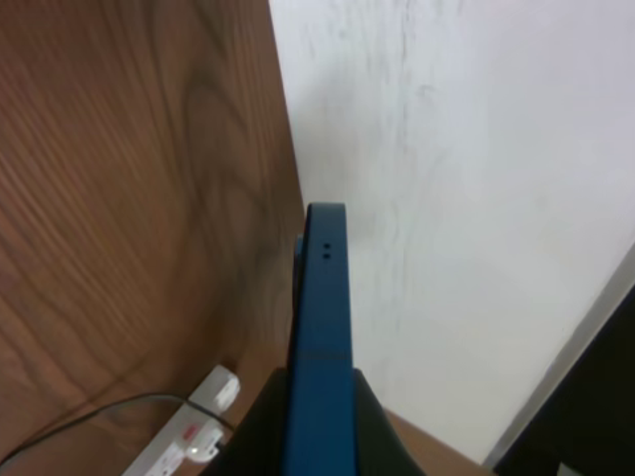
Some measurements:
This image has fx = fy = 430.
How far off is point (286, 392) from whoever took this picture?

~7.5 centimeters

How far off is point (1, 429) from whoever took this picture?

~34.2 centimeters

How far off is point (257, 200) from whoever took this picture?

~50.2 centimeters

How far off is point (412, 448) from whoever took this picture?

~87.6 centimeters

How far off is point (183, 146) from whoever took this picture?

~38.1 centimeters

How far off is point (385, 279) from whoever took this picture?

~59.9 centimeters

